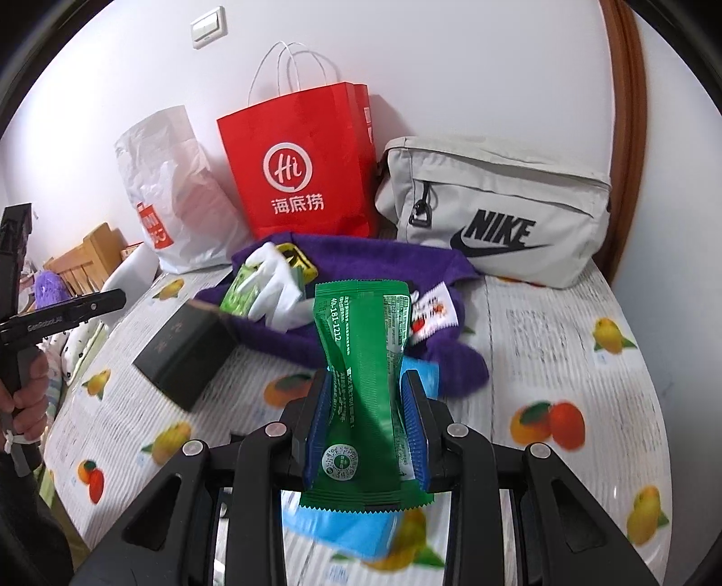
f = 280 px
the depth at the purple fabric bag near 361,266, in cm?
41.4
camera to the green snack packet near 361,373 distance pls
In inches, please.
4.5
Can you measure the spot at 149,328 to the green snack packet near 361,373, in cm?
46.6
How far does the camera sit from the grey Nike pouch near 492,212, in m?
0.314
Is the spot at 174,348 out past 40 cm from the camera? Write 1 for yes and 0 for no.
0
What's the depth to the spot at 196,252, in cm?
44.3
